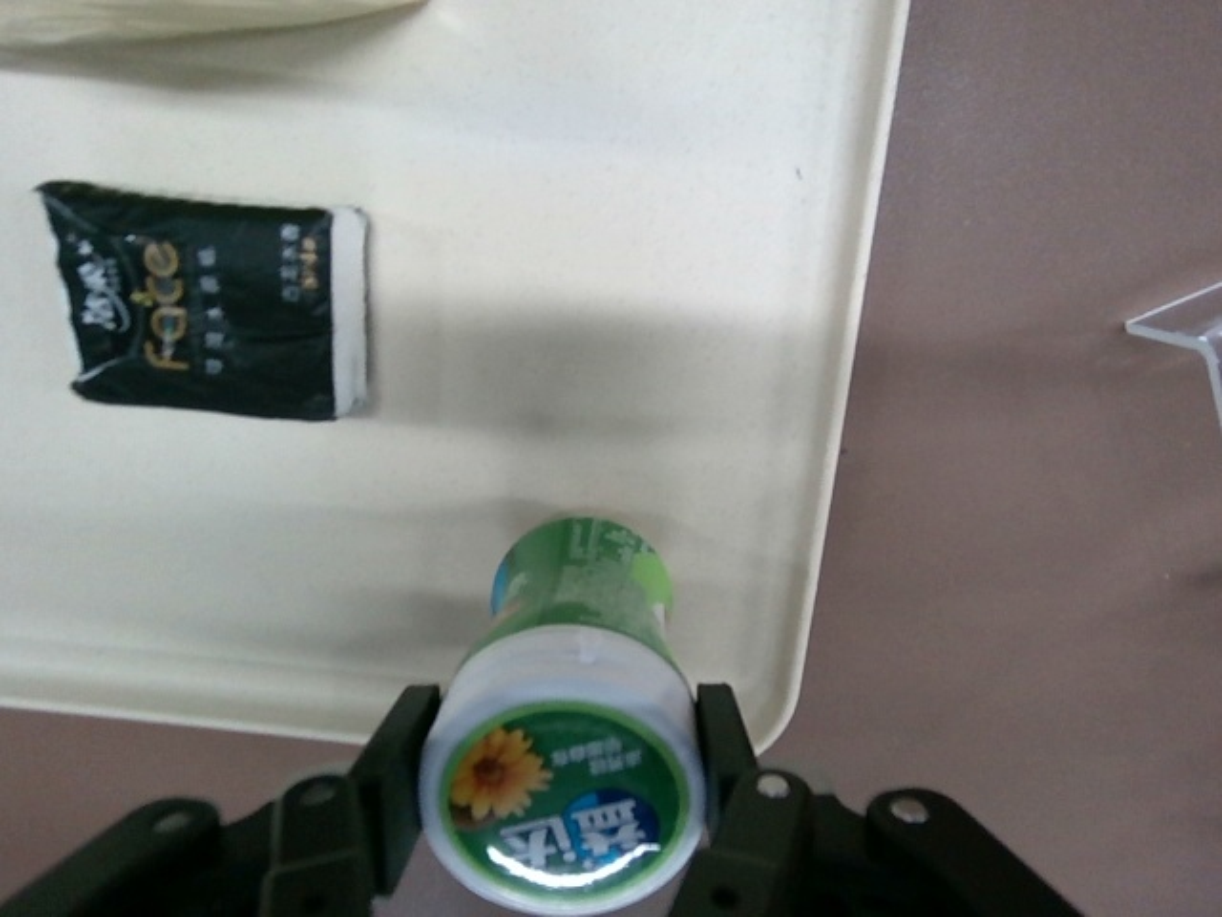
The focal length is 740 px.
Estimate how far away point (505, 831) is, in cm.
13.4
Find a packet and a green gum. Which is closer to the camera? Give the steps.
Packet: pixel (207, 300), depth ≈ 17.8 cm
Green gum: pixel (571, 736), depth ≈ 12.9 cm
Comparison: 12.9 < 17.8
Closer to the camera: green gum
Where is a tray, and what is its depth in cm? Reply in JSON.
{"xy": [631, 285], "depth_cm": 20.0}
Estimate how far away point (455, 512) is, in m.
0.223
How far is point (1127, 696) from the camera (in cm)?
23.0
